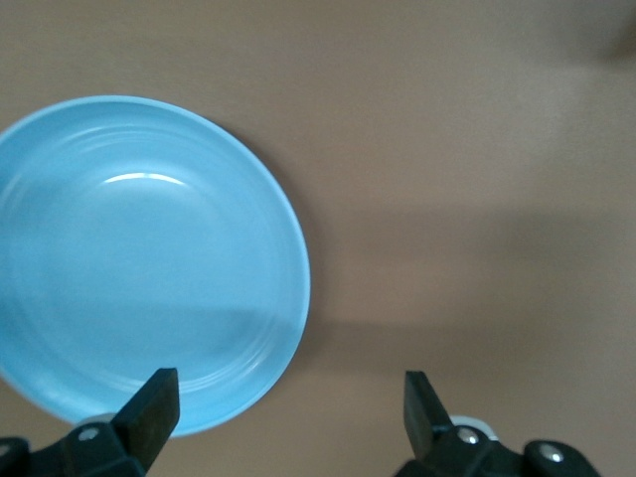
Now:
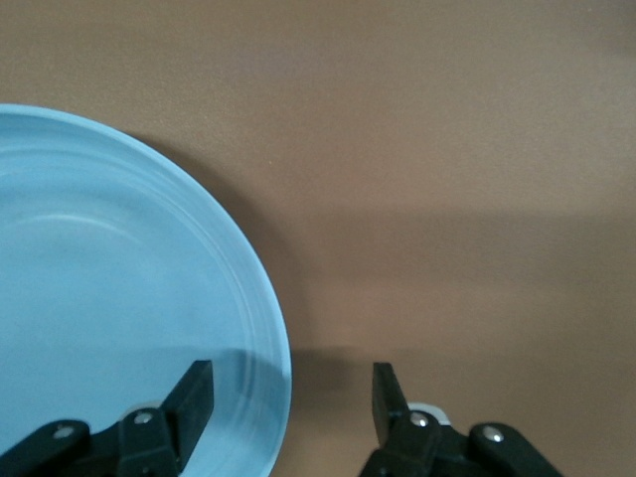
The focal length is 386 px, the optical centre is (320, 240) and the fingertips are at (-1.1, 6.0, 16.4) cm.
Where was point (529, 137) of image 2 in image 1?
[476, 133]
